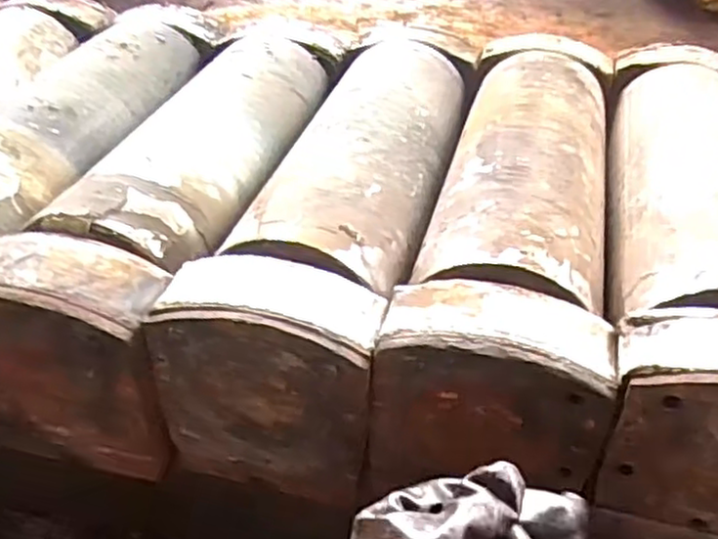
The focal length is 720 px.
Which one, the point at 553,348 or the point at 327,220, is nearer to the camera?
the point at 553,348

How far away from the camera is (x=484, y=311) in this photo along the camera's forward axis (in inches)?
18.82

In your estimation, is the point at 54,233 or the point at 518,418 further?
the point at 54,233

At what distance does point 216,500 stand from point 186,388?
16.65 inches

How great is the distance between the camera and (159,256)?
1.854 feet

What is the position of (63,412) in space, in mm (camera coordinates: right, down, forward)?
(-225, 109, 566)

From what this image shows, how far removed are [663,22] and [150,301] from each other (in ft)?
8.144

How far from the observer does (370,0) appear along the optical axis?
265.6 cm

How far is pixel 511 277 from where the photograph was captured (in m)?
0.506

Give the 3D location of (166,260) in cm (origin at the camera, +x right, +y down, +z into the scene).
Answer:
(-14.8, -0.7, 56.6)

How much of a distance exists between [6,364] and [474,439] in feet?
1.127

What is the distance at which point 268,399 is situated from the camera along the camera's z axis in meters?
0.508

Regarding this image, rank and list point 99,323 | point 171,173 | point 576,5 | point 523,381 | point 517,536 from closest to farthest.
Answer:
point 517,536
point 523,381
point 99,323
point 171,173
point 576,5

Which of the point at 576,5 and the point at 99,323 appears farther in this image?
the point at 576,5

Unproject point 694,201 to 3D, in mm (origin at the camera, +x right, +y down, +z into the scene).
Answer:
(267, -54, 557)

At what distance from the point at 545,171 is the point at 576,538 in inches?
12.44

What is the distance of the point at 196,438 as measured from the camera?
56.6cm

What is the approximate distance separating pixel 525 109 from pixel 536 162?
108 millimetres

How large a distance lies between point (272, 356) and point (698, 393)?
10.76 inches

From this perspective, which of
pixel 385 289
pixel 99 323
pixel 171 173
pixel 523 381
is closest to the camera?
pixel 523 381

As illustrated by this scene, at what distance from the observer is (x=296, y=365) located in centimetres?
48.3

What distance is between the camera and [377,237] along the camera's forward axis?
0.573 meters

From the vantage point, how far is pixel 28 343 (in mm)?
523
